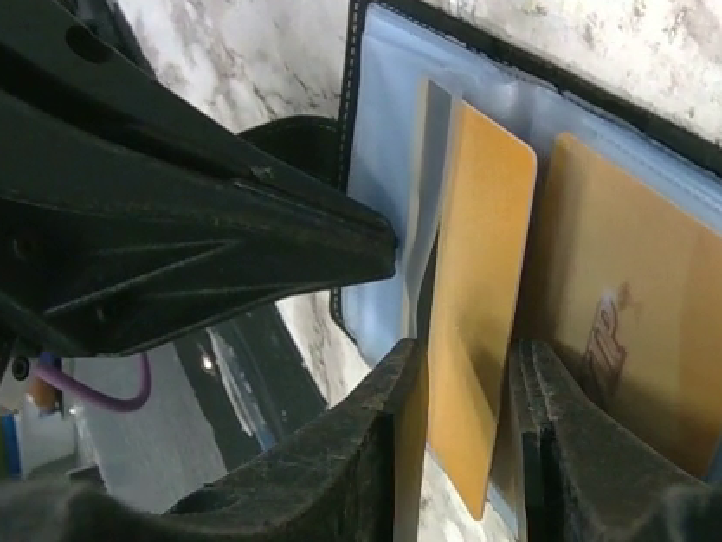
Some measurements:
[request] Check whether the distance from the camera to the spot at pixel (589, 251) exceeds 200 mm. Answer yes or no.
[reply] No
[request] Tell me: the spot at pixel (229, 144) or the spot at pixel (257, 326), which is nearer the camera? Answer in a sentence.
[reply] The spot at pixel (229, 144) is closer to the camera.
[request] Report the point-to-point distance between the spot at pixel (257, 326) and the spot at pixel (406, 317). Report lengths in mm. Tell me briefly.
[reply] Roughly 139 mm in a straight line.
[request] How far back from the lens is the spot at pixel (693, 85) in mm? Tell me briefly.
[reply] Depth: 112 mm.
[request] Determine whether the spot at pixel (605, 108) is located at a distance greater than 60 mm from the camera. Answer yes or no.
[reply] Yes
